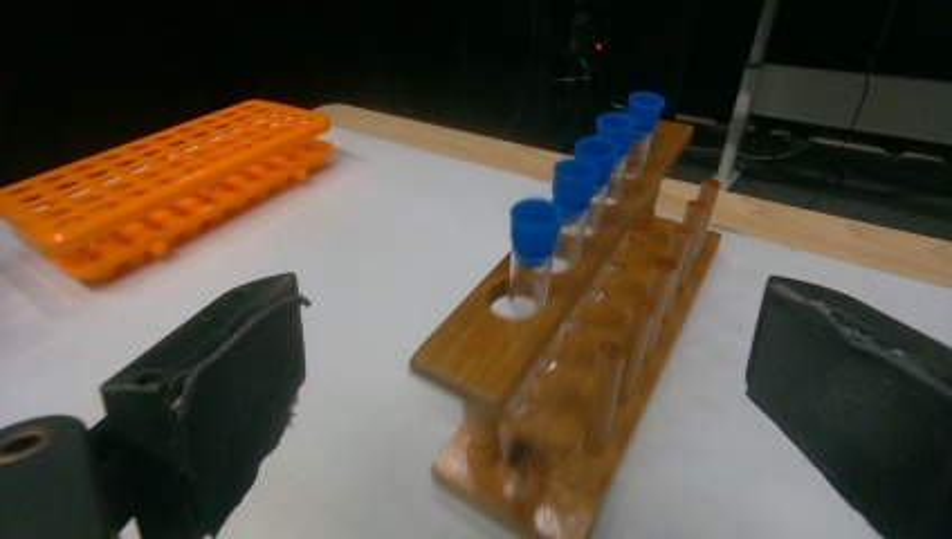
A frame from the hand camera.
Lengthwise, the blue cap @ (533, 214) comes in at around 2.2 cm.
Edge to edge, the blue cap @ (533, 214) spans 1.5 cm.
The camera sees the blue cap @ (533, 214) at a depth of 16.2 cm.
